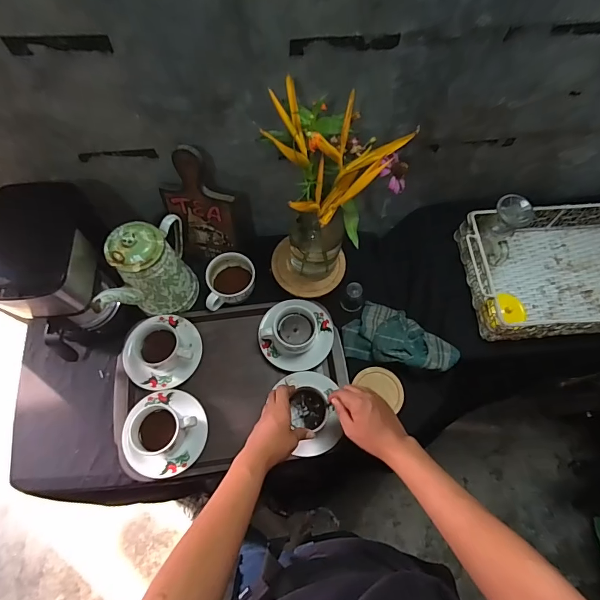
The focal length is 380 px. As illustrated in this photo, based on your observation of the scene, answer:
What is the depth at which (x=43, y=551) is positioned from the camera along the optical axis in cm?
115.9

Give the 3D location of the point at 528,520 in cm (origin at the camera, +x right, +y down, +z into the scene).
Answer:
(73.7, 71.2, 122.8)

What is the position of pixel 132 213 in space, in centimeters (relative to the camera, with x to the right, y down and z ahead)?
(-31.2, -16.2, 70.9)

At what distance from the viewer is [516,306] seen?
0.730m

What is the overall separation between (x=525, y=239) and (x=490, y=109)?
0.324m

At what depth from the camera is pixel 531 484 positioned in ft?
4.163

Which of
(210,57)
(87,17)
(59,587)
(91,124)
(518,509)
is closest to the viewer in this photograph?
(87,17)

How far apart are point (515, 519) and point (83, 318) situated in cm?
138.6

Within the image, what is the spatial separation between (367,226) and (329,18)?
46.4 centimetres

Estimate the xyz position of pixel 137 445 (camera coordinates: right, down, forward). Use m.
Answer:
(-0.271, 0.242, 0.636)

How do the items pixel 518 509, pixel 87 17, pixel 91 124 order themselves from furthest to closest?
1. pixel 518 509
2. pixel 91 124
3. pixel 87 17

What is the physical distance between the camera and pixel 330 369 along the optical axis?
0.741 meters

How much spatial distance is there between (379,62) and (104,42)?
34.7 cm

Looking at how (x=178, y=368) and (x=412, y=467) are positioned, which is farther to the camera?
(x=178, y=368)

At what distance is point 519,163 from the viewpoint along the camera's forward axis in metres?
0.741

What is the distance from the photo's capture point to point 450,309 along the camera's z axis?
1409 mm

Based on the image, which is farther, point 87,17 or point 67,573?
point 67,573

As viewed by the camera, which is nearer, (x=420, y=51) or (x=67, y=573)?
(x=420, y=51)

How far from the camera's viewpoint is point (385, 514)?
1225 millimetres

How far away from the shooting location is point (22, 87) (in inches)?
18.96

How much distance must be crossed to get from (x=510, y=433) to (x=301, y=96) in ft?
4.255

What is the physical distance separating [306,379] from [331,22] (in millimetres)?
536

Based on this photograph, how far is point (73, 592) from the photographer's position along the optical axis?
1118 mm
